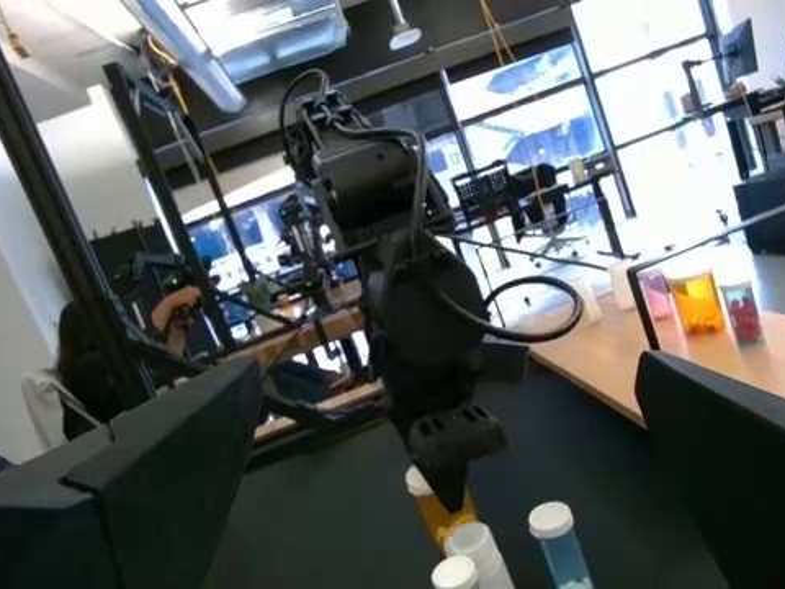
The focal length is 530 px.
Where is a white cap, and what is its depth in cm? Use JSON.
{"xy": [550, 516], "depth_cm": 32.8}
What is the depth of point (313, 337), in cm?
173.9
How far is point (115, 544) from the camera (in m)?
0.06
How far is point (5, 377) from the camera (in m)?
3.24
